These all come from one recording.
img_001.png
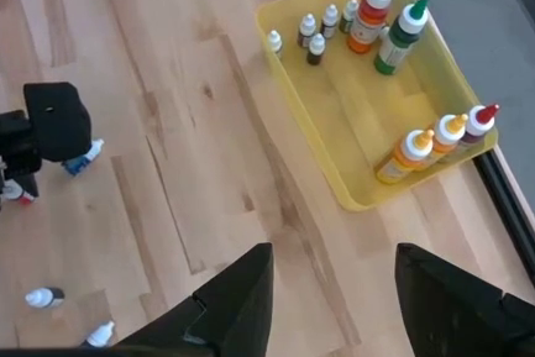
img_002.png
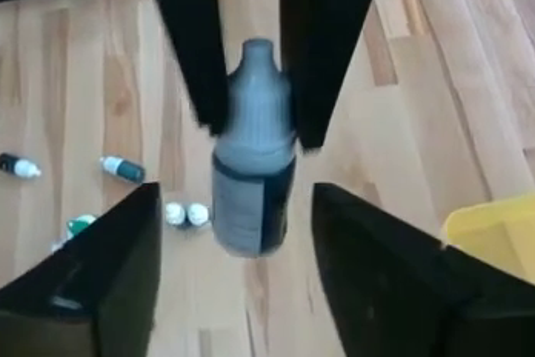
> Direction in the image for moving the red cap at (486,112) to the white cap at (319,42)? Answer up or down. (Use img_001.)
up
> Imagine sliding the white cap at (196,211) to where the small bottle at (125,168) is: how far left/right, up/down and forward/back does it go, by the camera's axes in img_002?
left: 7.0 cm, up: 3.5 cm, forward: 4.3 cm
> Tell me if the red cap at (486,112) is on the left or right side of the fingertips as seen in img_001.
right
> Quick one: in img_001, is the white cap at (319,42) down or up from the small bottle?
up
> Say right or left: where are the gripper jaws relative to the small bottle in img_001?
left
